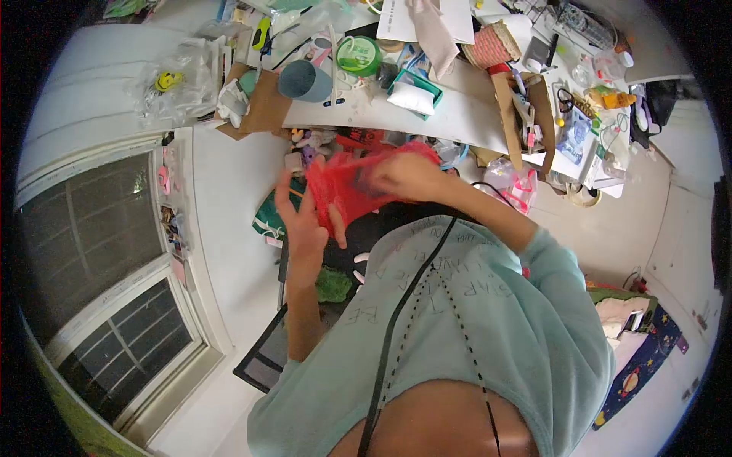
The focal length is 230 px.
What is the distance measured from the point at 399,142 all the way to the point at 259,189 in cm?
64.2

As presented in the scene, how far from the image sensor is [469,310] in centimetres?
20.5

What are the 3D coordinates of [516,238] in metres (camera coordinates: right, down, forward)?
(0.213, 0.006, 0.296)

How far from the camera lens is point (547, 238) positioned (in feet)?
0.870

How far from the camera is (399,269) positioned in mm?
322

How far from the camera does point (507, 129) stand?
338 millimetres

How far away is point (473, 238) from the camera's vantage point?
39.3cm

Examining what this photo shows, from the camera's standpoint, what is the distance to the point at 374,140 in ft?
3.262

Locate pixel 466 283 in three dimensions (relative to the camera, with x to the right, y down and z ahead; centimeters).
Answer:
(10.4, 5.3, 23.6)

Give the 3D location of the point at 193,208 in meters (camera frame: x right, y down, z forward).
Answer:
(-0.642, -0.094, 0.662)

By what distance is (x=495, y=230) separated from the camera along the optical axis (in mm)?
305

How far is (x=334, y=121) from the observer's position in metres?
0.528

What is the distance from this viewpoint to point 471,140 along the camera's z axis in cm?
47.0
